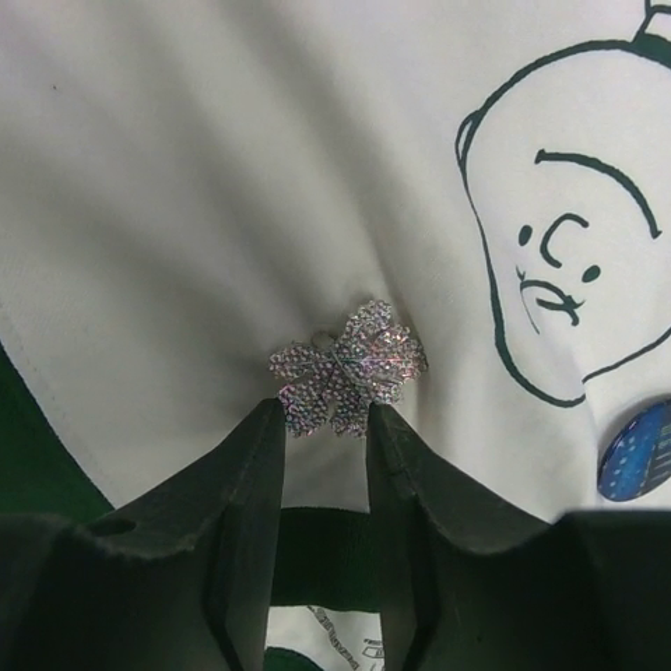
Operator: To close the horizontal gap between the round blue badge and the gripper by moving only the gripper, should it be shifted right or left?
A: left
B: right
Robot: B: right
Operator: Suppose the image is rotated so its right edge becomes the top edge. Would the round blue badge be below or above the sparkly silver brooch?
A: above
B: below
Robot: A: above
